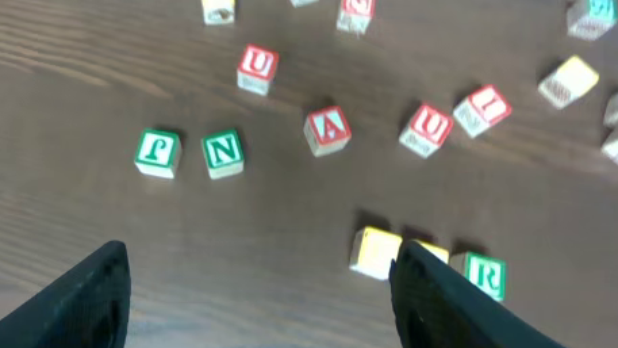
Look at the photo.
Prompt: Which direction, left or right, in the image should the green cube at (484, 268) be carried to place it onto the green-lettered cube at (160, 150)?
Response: Left

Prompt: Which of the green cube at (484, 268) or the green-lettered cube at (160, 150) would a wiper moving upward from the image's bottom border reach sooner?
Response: The green cube

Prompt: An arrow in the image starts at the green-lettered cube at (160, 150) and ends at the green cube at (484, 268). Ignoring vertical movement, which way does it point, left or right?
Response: Right

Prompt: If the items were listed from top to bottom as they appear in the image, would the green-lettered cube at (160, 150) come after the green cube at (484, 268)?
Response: No

